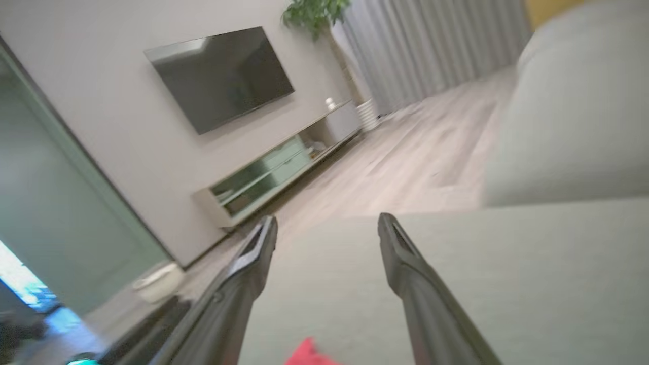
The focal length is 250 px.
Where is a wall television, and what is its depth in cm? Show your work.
Location: (223, 76)
Opposite edges: (203, 37), (240, 116)
Apparent size = √((240 - 203)² + (116 - 37)²) = 87 px
Real size ≈ 72.0 cm
Distance = focal length × real size / apparent size = 250 × 72.0 / 87 = 206.9 cm
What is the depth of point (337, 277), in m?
0.337
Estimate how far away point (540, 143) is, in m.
0.415
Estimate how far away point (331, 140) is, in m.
2.722
